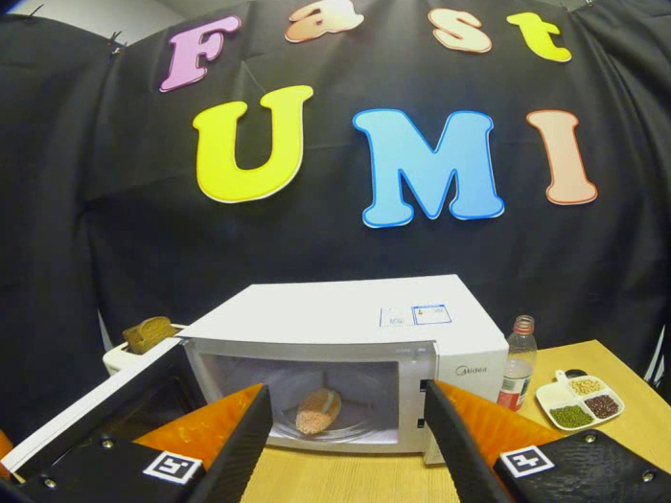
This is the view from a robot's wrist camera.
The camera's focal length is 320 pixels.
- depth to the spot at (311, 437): 15in
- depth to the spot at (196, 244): 29in
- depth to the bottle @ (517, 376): 15in
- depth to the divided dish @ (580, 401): 14in
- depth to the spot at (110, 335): 28in
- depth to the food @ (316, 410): 16in
